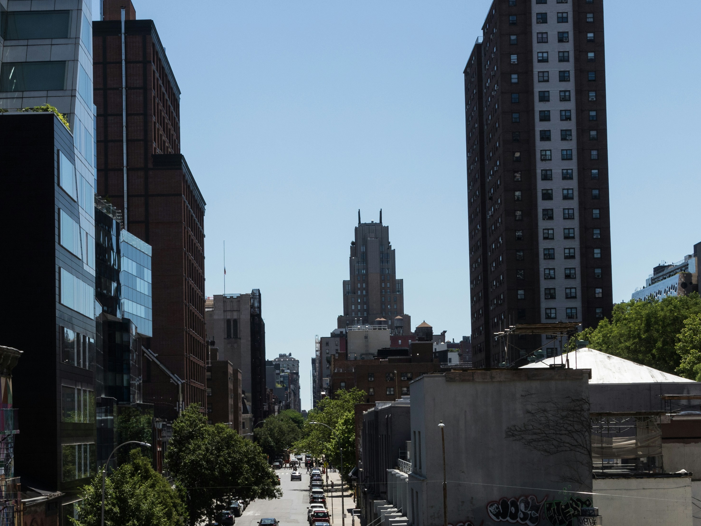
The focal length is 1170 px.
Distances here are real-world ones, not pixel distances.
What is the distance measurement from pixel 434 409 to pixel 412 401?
660cm

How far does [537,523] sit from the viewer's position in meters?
51.9

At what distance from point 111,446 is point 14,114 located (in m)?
26.8

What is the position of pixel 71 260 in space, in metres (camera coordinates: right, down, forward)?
(-15.66, -0.14, 64.53)

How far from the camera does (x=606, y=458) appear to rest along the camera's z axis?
62165 mm

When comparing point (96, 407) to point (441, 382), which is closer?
point (441, 382)

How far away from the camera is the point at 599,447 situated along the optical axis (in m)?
62.0

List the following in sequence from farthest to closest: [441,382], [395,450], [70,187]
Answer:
[395,450], [70,187], [441,382]

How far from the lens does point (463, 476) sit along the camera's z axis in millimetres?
52167

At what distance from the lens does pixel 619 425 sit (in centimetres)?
6204

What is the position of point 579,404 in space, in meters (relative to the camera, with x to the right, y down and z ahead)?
(10.14, 6.34, 52.79)

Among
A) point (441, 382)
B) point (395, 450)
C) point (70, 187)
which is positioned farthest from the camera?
point (395, 450)

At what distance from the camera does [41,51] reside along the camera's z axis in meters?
67.8

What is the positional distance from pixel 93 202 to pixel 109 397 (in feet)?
45.3

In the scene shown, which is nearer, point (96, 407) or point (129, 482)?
point (129, 482)

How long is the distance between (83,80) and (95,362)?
17.4 meters

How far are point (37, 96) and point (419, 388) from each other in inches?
1129

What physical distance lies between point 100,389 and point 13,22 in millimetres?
23758

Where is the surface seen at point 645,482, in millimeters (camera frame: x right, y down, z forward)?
(13493, 10109, 54491)

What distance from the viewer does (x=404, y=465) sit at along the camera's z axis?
69330 mm

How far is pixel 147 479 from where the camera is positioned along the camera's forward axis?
72.2 m

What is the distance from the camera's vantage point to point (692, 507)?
59027 mm

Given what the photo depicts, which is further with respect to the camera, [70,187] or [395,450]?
[395,450]
